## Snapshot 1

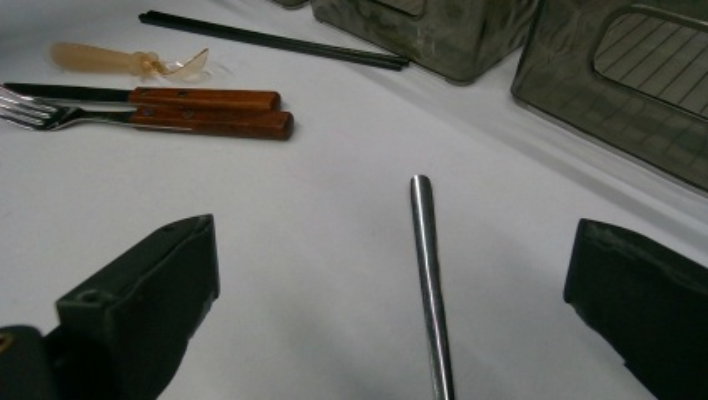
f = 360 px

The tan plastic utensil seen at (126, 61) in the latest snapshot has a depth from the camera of 25 centimetres.
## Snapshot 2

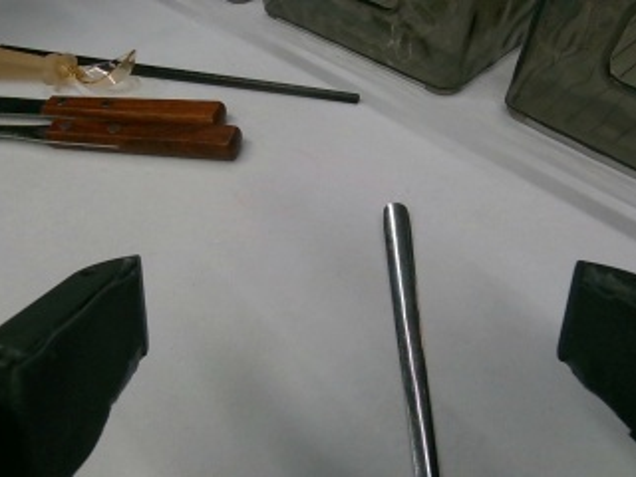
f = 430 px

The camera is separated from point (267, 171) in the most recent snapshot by 19 centimetres.
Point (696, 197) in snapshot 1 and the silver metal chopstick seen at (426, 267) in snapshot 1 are 12 centimetres apart.
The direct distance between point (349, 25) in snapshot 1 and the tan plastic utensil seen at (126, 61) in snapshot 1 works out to 16 centimetres.
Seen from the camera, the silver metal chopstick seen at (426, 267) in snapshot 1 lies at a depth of 14 centimetres.
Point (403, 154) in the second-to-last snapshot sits 18 centimetres from the camera.
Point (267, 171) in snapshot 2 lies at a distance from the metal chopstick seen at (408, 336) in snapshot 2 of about 9 centimetres.
